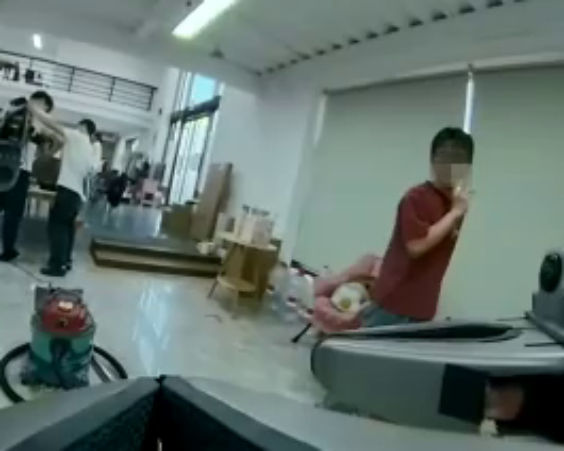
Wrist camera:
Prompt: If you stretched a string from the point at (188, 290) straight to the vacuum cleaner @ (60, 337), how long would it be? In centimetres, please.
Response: Straight line: 202.9 cm.

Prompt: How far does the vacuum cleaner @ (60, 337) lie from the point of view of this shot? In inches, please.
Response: 45.3 in, roughly.

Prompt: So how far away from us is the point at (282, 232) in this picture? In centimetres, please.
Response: Estimated at 389.5 cm.

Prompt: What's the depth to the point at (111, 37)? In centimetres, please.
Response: Roughly 317.1 cm.

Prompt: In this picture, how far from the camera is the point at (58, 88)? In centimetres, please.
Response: Its depth is about 384.1 cm.

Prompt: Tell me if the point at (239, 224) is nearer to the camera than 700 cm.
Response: Yes

